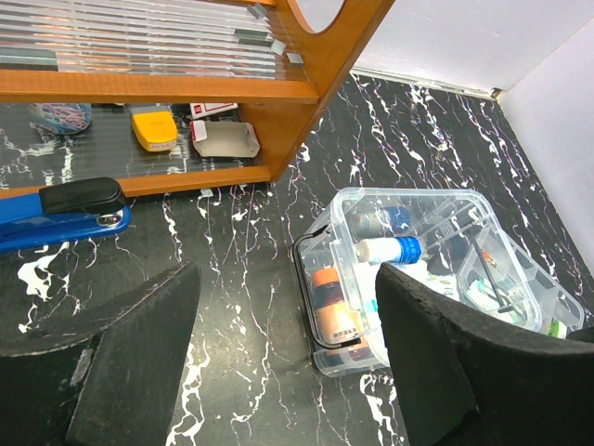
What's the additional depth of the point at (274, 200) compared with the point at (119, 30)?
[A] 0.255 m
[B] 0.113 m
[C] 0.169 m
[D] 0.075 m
C
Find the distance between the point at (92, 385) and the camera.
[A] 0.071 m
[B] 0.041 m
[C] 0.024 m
A
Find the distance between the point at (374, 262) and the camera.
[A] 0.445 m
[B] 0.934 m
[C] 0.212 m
A
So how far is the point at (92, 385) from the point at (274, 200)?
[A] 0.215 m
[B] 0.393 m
B
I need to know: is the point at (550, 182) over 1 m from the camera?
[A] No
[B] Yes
A
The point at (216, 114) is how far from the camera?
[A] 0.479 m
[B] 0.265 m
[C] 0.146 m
A
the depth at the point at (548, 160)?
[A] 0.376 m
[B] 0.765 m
B
